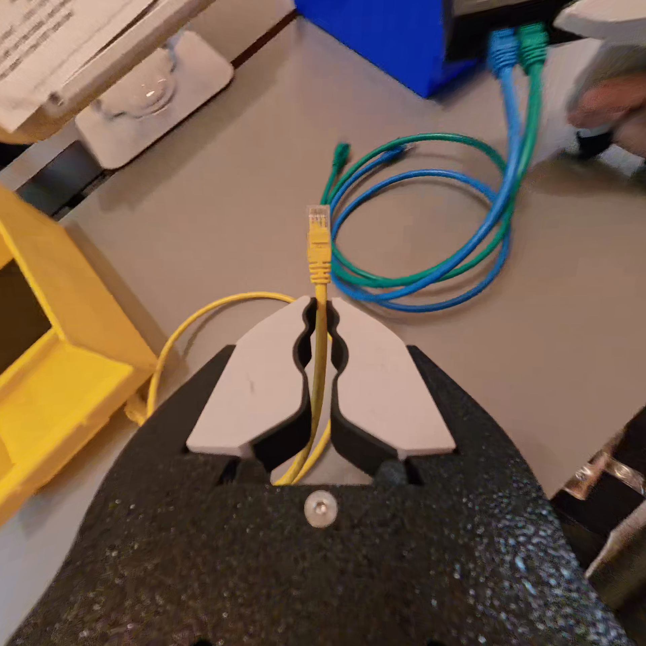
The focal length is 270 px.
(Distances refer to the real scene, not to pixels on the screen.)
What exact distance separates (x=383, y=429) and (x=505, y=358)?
20.7cm

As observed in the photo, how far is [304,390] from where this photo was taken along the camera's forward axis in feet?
0.254

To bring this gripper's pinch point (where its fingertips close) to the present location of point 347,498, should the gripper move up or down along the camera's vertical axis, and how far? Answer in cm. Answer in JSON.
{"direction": "down", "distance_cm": 4.3}

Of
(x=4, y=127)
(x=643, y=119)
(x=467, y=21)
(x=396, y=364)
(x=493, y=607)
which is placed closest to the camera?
(x=493, y=607)

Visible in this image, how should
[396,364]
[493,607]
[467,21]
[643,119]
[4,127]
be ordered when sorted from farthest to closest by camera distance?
[4,127] → [643,119] → [467,21] → [396,364] → [493,607]

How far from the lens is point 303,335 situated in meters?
0.099

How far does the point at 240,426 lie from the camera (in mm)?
68

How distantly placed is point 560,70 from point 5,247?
0.670m

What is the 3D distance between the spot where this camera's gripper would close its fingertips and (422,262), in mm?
157

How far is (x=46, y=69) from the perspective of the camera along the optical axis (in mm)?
248

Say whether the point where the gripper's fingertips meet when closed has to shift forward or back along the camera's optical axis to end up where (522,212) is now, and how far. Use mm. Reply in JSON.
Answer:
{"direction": "forward", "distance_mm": 109}

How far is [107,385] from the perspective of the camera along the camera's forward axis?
0.753ft

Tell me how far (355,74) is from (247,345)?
404mm

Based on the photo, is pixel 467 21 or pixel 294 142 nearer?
pixel 467 21

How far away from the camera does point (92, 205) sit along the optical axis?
36.6 cm

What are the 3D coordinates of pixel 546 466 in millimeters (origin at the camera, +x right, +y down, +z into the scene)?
(165, 106, 200)

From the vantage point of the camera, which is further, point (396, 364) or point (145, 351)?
point (145, 351)

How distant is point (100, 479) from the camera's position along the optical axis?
0.867ft

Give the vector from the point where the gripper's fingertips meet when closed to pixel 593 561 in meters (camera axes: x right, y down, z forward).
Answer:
(0.195, 0.182, 0.052)

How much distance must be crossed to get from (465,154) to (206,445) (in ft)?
1.126

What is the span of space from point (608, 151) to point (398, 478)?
36.9 centimetres

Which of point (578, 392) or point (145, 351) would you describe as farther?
point (145, 351)

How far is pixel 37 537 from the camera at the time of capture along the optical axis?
0.858 feet

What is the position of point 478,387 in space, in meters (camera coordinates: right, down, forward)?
(0.128, 0.053, 0.222)

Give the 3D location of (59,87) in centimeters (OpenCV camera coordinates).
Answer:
(-24.7, -22.0, 25.4)

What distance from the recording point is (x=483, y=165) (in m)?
0.272

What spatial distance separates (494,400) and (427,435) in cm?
19.2
